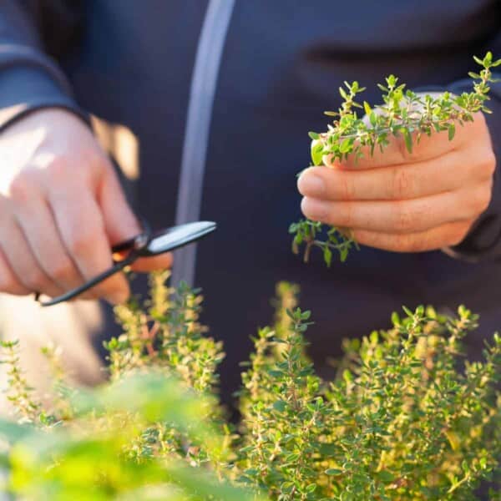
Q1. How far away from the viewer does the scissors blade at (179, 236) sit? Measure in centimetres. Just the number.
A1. 76.8

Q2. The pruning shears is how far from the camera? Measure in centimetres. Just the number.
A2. 80.7

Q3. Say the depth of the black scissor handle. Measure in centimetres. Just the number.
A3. 78.3

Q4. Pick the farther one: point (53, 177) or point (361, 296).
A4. point (361, 296)

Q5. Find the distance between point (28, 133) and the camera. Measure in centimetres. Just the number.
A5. 88.4

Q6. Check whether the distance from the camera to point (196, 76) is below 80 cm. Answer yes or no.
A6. No.

